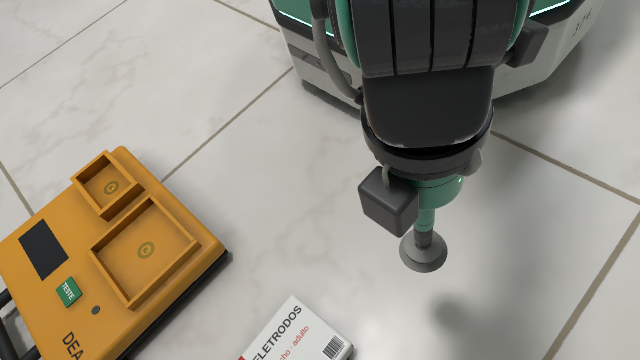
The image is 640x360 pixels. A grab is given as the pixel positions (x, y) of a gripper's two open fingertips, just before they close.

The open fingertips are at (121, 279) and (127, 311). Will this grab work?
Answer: No

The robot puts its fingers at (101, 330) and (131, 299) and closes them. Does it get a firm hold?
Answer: No

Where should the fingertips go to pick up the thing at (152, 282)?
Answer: [[99, 283], [120, 267]]

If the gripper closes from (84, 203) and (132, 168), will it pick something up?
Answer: Yes

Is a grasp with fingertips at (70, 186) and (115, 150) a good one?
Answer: No

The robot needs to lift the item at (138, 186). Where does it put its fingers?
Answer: [[85, 205], [131, 166]]

